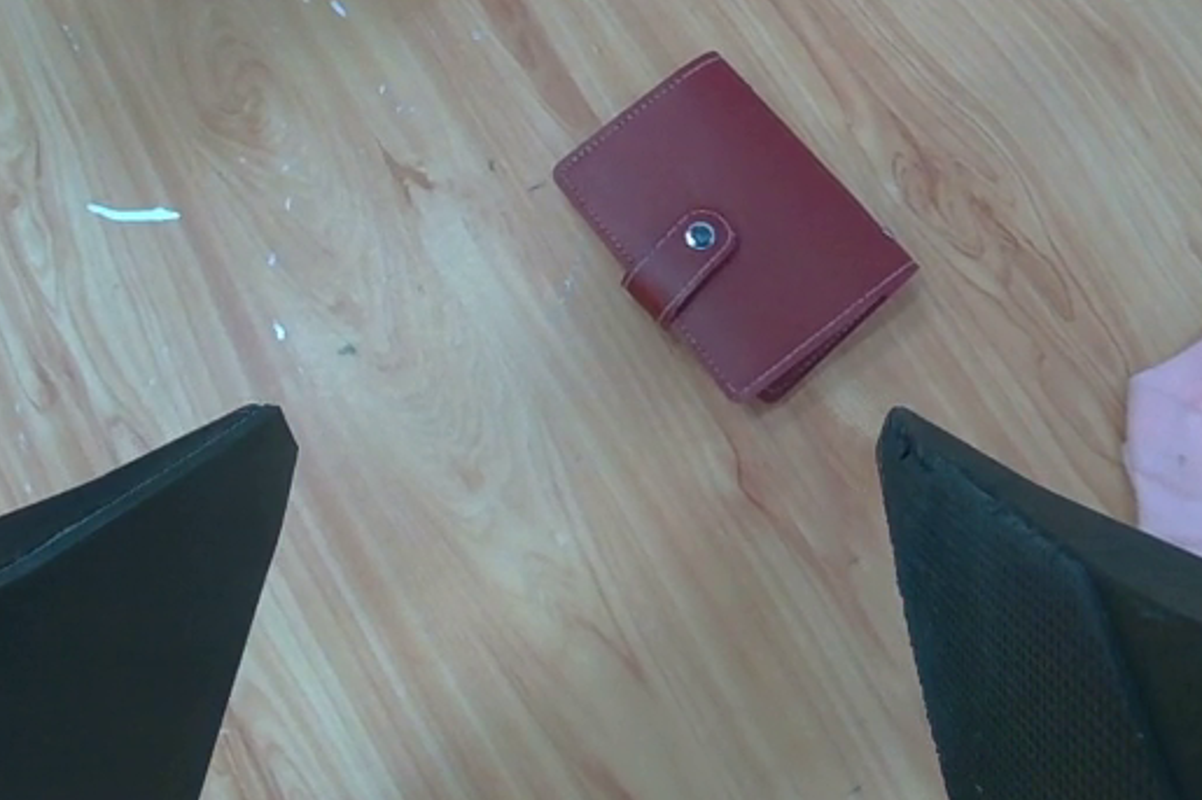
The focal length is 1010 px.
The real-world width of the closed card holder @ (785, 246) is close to 107 millimetres.
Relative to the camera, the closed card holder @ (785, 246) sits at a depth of 336 millimetres.
